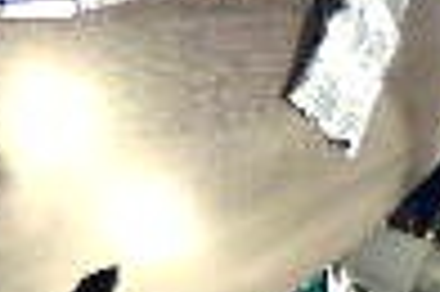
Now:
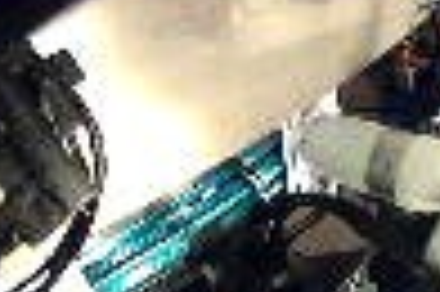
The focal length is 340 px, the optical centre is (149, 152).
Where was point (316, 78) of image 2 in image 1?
[383, 204]
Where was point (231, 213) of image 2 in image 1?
out of view
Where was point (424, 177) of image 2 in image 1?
out of view
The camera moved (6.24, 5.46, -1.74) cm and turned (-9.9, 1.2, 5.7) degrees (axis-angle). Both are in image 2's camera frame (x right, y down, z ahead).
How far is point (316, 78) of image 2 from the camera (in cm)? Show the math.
Match in image 1: (383, 204)
Lens distortion: too large to triangulate
Estimated depth: about 33.8 cm
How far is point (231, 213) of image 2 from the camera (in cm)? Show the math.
Match in image 1: out of view, so can't triangulate
Estimated depth: about 45.8 cm
